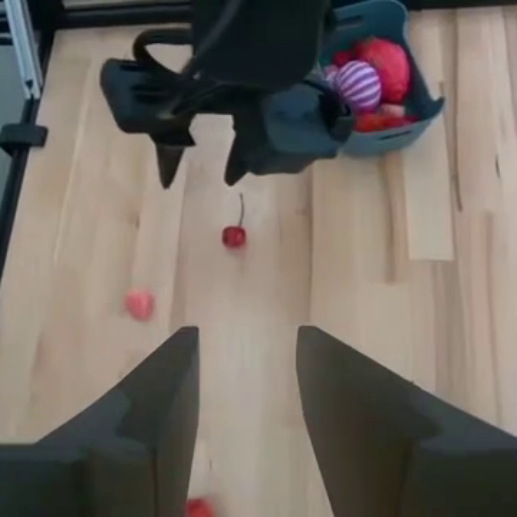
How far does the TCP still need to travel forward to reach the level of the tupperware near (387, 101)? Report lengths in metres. 0.412 metres in the pointing direction.
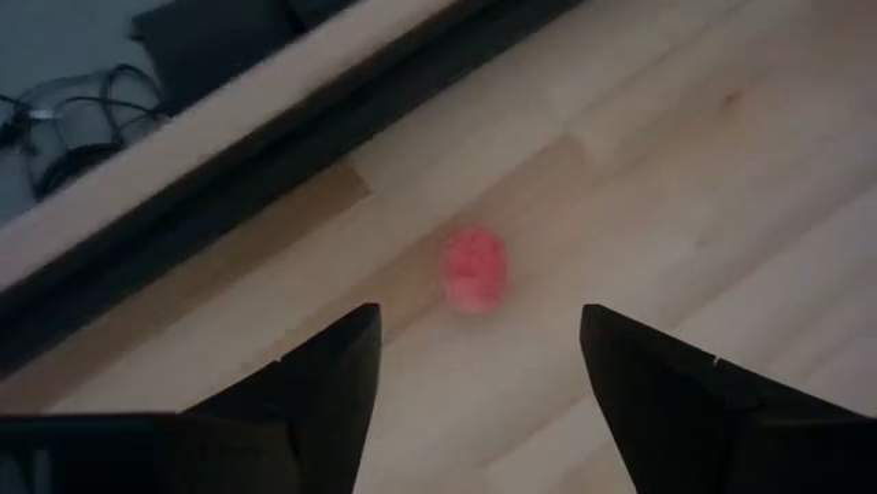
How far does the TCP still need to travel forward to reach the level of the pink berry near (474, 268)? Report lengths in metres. 0.044 metres in the pointing direction.
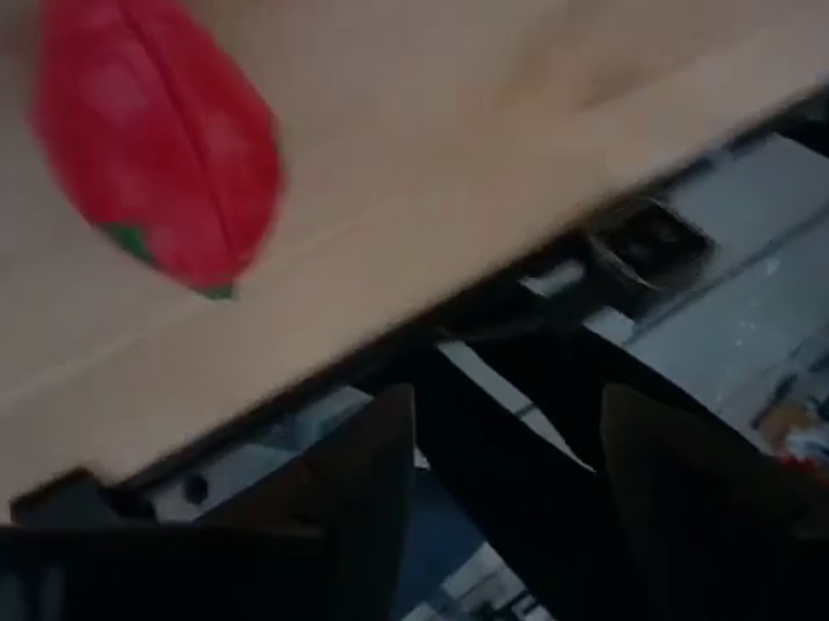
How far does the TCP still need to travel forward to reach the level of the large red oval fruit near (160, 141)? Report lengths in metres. 0.017 metres in the pointing direction.
